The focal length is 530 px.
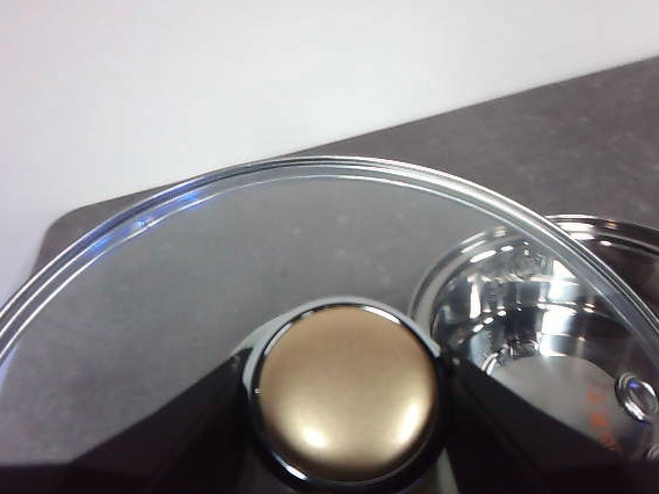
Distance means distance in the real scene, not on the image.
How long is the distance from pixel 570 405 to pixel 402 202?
38.4cm

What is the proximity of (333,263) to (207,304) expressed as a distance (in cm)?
16.1

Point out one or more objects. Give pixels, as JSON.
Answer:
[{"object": "glass lid", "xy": [197, 280]}, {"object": "steamer", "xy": [614, 267]}]

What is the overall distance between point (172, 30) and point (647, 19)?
72.8cm

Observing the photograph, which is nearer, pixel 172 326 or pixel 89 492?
pixel 89 492

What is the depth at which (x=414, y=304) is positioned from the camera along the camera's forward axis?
40.2 cm

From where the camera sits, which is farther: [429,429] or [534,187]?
[534,187]

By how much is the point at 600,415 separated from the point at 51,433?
0.512 metres

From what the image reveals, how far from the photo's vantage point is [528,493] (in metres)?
0.079

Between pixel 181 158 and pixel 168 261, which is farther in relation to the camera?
pixel 181 158

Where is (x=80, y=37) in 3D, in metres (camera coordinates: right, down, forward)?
(-0.317, -0.267, 0.691)

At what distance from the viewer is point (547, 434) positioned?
8.5 cm

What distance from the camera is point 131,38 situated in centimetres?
70.4

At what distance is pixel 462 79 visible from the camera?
2.747 ft

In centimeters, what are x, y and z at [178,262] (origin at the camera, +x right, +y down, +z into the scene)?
(-20.3, 2.1, 71.3)

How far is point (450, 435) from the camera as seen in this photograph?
0.367 ft

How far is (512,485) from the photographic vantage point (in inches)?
3.31

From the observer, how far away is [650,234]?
0.408 m
